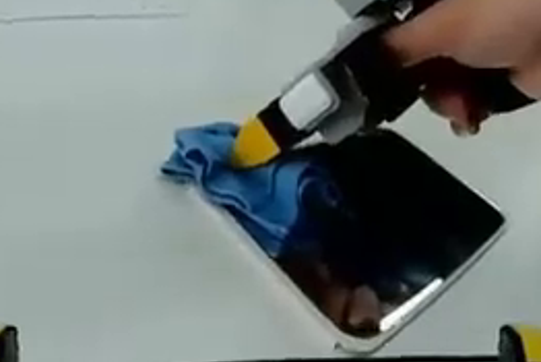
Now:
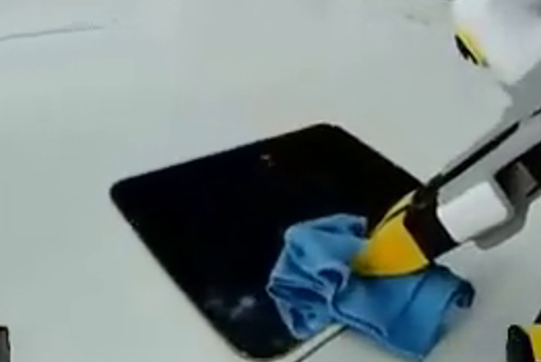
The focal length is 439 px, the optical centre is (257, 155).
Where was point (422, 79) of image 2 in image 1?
hidden
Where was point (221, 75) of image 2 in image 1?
[278, 73]
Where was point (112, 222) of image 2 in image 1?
[200, 206]
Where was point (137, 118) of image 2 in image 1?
[207, 108]
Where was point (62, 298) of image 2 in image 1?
[162, 277]
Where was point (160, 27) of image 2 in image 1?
[211, 21]
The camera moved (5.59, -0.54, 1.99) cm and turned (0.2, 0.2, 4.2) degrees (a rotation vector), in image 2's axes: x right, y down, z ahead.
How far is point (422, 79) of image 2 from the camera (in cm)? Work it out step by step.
Match in image 1: hidden, so can't triangulate
Estimated depth ≈ 62.1 cm
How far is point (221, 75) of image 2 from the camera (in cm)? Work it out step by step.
Match in image 1: (278, 73)
Lens distortion: small
Corrected for the turn = (278, 73) rotated by (-0.2, -0.2, -4.2) degrees = (270, 73)
Disparity in x = 270 − 221 = 49 px
Pixels from centre = 270 − 257 = 13 px
Depth = (focal length × move right − pixels from centre × move ahead) ÷ disparity = (439 × 5.59 − 13 × 1.99) ÷ 49 = (2454.01 − 25.87) ÷ 49 = 2428.14 ÷ 49 = 49.6 cm
